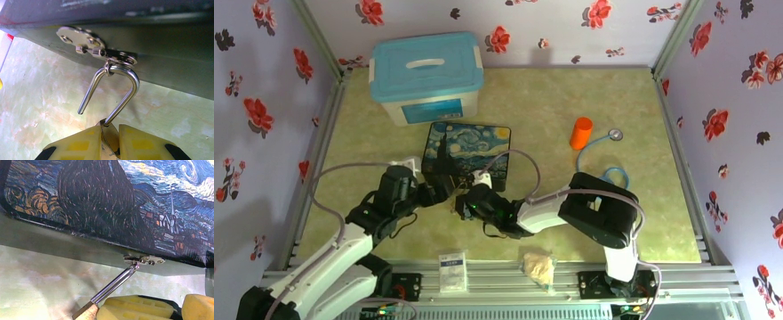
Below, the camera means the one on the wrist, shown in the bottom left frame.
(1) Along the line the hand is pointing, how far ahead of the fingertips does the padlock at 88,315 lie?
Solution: Close to 45 millimeters.
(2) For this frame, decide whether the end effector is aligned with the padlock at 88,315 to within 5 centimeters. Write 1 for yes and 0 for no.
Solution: 0
